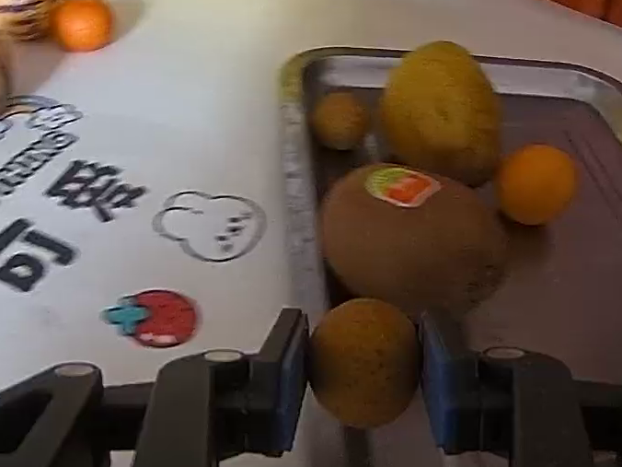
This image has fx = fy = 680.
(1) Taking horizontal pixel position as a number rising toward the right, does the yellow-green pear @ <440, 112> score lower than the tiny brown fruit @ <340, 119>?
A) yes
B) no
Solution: B
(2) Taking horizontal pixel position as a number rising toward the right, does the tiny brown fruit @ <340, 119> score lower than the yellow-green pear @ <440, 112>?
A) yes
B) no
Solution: A
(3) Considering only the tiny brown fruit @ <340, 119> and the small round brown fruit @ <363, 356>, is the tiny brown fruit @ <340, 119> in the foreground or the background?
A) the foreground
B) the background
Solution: B
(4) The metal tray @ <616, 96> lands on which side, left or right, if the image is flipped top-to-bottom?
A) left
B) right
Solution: B
